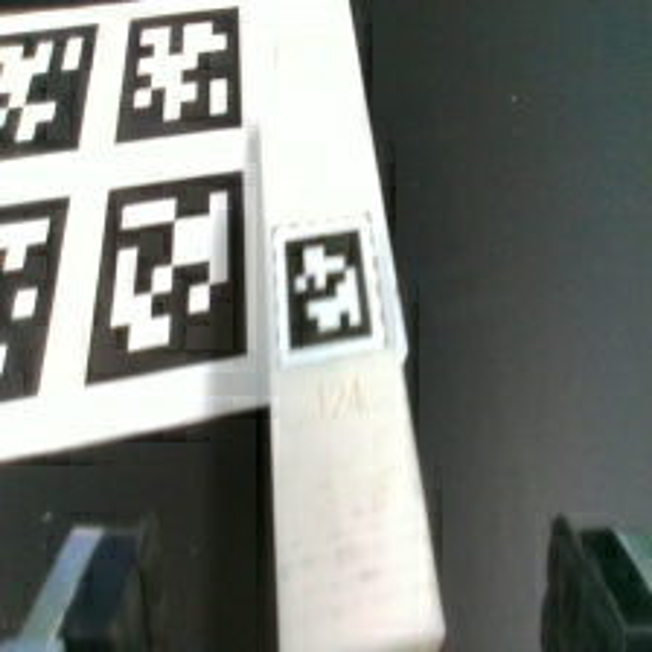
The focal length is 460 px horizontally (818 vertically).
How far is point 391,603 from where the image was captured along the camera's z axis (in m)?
0.085

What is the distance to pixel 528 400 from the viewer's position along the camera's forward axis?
0.450 feet

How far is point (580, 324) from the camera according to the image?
14.8 centimetres

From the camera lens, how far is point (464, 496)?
0.413ft

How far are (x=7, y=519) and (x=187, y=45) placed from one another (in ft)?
0.409

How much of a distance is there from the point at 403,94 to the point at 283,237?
3.56 inches

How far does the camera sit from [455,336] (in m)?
0.145

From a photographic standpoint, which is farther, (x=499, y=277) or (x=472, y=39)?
(x=472, y=39)

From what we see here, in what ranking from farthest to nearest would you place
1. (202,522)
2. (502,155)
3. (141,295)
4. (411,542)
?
(502,155), (141,295), (202,522), (411,542)

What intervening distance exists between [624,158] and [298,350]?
14.4cm

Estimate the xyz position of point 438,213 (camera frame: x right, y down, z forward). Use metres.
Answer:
(0.038, -0.022, 0.164)

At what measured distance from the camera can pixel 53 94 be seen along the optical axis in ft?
0.605

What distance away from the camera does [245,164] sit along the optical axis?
0.172 metres

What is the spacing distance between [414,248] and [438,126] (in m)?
0.039

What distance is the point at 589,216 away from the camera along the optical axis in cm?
16.5

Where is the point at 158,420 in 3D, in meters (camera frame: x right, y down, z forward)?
(-0.050, 0.016, 0.133)

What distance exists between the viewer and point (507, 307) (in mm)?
150

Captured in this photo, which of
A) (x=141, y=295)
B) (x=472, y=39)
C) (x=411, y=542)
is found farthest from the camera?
(x=472, y=39)

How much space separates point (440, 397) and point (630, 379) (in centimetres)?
5.8

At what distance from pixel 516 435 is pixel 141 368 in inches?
4.38

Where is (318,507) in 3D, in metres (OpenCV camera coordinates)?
(-0.002, 0.021, 0.092)

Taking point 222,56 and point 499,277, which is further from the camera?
point 222,56

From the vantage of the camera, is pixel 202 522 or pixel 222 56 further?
pixel 222 56
